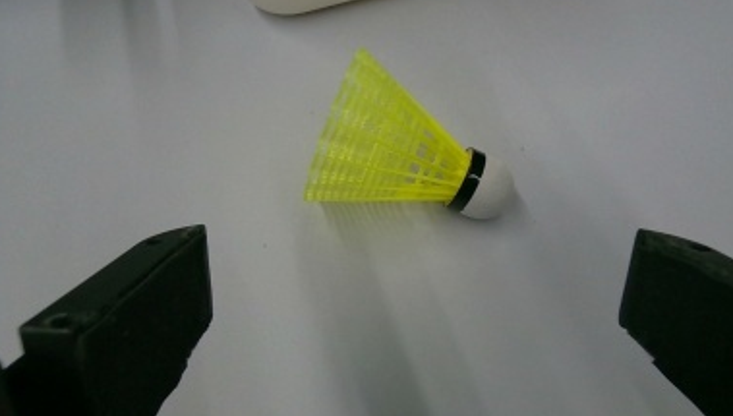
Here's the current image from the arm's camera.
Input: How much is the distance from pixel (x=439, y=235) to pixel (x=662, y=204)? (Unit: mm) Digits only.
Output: 98
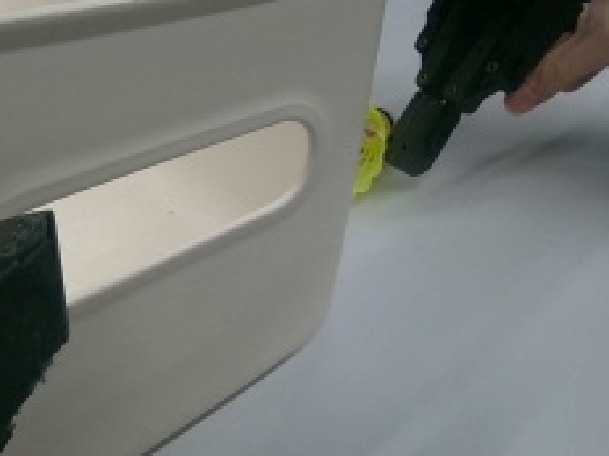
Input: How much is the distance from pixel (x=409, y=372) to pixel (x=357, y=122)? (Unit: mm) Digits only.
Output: 104
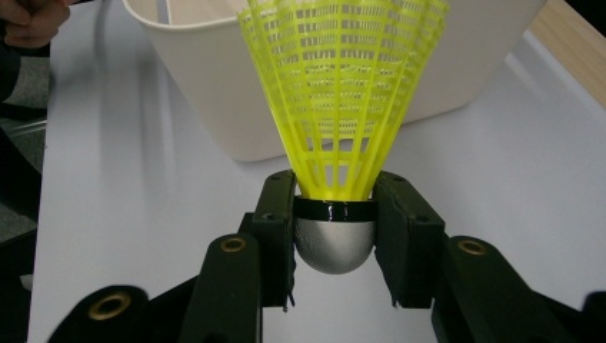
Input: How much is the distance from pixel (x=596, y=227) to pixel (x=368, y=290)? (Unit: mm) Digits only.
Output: 183
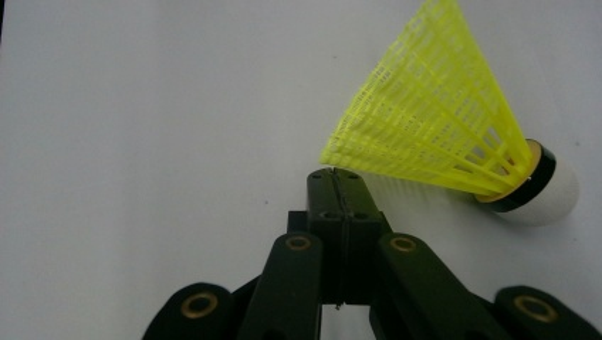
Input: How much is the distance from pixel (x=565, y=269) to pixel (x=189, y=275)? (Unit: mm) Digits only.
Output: 140
